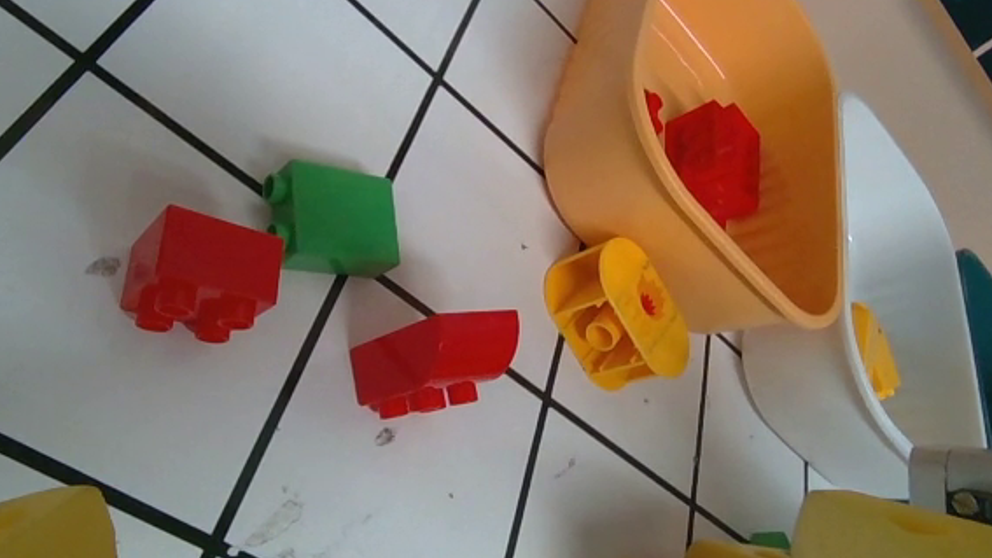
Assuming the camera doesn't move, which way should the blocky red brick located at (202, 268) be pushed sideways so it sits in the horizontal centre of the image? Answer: right
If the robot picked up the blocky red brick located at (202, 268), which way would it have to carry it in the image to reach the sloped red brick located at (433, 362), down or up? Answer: down
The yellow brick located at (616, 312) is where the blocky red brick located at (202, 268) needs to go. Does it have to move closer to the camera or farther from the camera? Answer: farther
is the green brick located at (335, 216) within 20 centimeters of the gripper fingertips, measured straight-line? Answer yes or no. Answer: Yes.
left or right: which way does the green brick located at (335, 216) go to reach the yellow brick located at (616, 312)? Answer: right
